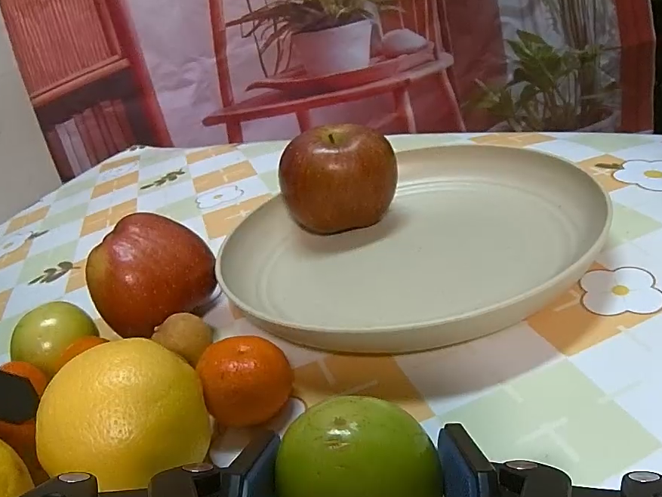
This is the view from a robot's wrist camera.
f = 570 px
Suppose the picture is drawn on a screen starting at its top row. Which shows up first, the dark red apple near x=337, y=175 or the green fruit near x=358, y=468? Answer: The dark red apple.
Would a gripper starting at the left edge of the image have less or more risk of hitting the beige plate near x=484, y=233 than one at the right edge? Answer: Less.
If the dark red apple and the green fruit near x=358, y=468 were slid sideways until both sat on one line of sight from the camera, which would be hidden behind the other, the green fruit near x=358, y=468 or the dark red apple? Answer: The dark red apple.
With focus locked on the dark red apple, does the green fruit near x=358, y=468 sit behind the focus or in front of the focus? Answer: In front of the focus.
